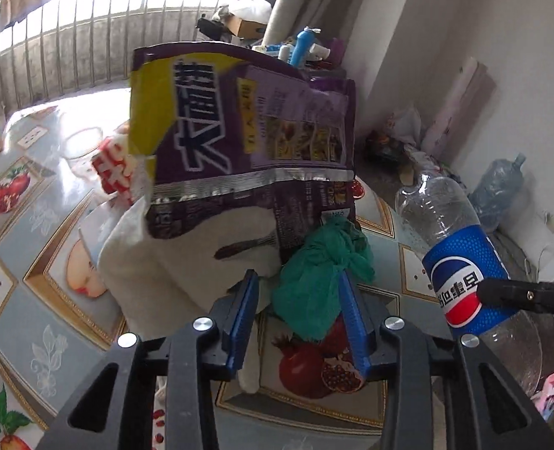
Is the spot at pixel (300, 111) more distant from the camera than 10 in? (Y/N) N
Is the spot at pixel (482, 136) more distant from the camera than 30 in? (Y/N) Y
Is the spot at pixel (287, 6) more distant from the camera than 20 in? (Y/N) Y
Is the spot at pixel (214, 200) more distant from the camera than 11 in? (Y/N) N
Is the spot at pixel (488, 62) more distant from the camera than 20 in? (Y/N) Y
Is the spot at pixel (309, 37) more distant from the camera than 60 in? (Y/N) N
